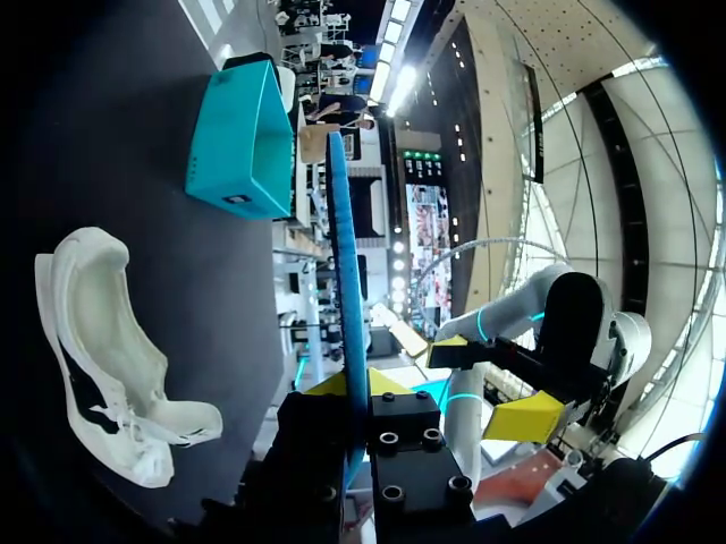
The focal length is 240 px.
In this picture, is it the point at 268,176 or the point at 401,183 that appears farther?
the point at 401,183

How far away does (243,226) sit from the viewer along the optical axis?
644mm

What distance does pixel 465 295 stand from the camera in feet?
20.528

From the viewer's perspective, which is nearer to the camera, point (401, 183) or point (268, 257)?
point (268, 257)

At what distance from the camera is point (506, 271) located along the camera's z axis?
5148mm

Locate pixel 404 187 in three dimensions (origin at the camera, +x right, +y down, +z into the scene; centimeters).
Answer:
(124.4, -258.5, 646.0)

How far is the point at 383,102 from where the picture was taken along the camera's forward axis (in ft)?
19.126

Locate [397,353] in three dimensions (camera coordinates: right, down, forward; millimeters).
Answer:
(957, 1965, 6009)

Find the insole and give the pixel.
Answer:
(351, 330)

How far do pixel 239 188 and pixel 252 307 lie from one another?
1.441ft

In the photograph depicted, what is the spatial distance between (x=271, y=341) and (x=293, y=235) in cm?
227.3

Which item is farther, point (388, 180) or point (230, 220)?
point (388, 180)

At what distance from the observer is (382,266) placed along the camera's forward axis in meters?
6.798

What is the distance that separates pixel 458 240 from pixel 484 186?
6.187 feet

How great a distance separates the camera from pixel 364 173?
6440 mm

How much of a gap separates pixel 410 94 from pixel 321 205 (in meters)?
5.132

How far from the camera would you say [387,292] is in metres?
6.842

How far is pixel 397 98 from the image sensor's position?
576.8 cm
